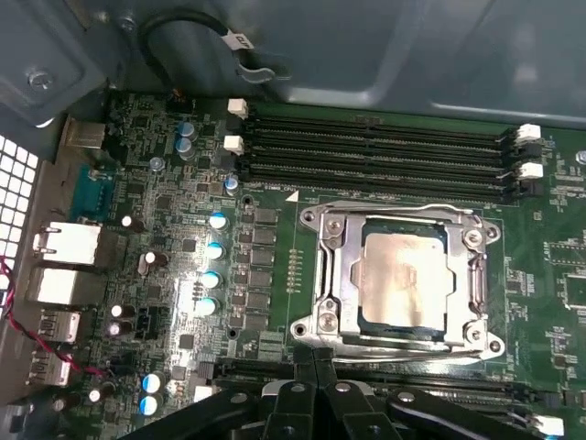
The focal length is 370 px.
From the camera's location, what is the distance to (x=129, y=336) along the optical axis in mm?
172

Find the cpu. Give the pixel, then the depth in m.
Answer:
[404, 279], 0.172 m

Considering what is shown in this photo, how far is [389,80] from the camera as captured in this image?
177 millimetres

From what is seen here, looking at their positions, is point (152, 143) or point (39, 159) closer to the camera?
point (39, 159)

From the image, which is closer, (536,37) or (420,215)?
(536,37)

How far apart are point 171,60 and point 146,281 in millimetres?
107

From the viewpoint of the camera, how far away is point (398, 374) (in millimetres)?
169

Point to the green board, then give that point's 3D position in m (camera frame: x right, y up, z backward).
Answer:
(266, 266), at (-0.012, -0.021, -0.179)

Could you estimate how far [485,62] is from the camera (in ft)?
0.52

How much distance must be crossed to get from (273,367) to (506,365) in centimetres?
11.2

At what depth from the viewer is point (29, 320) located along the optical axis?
151 millimetres

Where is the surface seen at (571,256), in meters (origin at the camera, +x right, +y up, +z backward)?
(0.144, -0.016, -0.184)

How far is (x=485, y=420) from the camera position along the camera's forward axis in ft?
0.31

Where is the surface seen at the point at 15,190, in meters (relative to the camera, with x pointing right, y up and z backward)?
(-0.107, 0.013, -0.140)

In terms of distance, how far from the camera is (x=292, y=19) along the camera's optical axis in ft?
0.48

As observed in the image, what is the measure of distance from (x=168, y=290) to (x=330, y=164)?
0.336 feet

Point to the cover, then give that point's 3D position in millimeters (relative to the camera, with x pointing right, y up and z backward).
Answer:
(338, 266), at (23, -20, -175)

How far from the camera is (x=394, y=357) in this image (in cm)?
17.1

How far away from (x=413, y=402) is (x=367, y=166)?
4.62 inches
